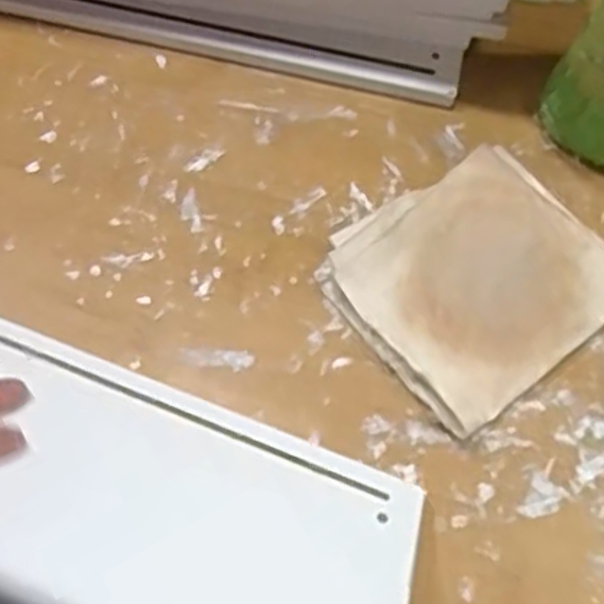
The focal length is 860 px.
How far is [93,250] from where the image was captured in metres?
0.47

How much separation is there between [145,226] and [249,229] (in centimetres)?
5.8

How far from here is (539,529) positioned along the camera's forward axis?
1.407 feet

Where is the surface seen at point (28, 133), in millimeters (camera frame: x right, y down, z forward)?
(-164, -100, 492)

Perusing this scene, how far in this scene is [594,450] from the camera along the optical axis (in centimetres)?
44.7

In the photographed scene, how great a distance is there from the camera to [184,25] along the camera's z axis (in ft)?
1.72

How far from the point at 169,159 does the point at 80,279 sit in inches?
3.57

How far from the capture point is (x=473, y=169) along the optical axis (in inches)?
19.42

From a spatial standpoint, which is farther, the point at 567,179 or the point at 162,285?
the point at 567,179

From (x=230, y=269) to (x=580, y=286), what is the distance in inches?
7.17

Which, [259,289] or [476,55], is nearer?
[259,289]

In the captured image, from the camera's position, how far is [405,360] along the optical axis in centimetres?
44.9

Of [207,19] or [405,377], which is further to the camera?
[207,19]

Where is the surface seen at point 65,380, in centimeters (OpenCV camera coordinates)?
(-11.3, 3.7, 41.0)

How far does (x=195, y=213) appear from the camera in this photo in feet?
1.58

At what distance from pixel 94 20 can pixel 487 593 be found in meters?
0.39

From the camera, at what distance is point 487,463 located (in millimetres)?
439

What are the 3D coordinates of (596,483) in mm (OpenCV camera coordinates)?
(134, 81, 441)

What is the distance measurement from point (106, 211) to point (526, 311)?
0.23 meters

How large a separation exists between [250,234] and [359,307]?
0.07 meters

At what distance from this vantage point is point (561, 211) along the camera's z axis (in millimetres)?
486
